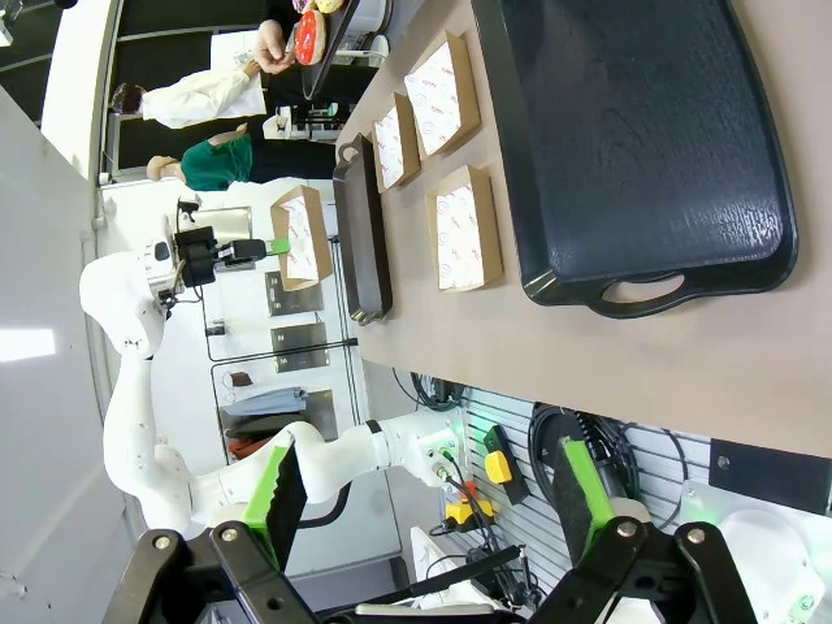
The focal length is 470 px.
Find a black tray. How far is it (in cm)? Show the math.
Location: (362, 241)
Edges: (351, 142), (372, 320)
Apparent span = √((372 − 351)² + (320 − 142)²) = 179 px
Actual span ≈ 39.9 cm
Distance from the camera = focal length × actual span ÷ apparent span = 470 × 39.9 ÷ 179 = 104.8 cm
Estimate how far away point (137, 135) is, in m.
3.51
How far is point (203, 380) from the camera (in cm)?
376.0
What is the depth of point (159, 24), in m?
3.29
